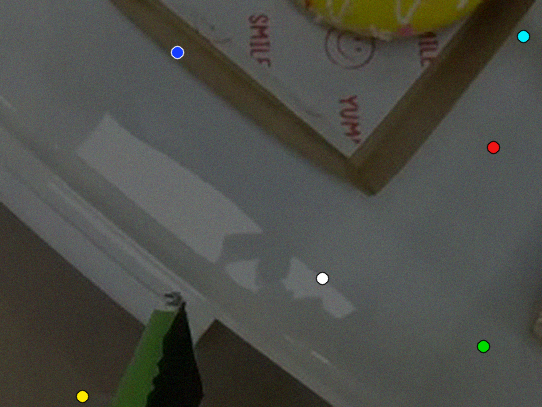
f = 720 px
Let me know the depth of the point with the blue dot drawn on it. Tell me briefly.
248 mm or so.
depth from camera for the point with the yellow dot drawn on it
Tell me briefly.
Around 253 mm.
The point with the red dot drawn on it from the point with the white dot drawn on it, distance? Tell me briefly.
My estimate is 77 mm.
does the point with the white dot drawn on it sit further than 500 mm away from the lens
no
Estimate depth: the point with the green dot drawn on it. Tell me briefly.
Its depth is about 246 mm.
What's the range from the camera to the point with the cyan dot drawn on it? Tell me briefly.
Somewhere near 252 mm.
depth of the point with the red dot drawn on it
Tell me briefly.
The point with the red dot drawn on it sits about 250 mm away.
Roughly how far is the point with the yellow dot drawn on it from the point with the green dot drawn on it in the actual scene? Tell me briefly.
Roughly 146 mm.
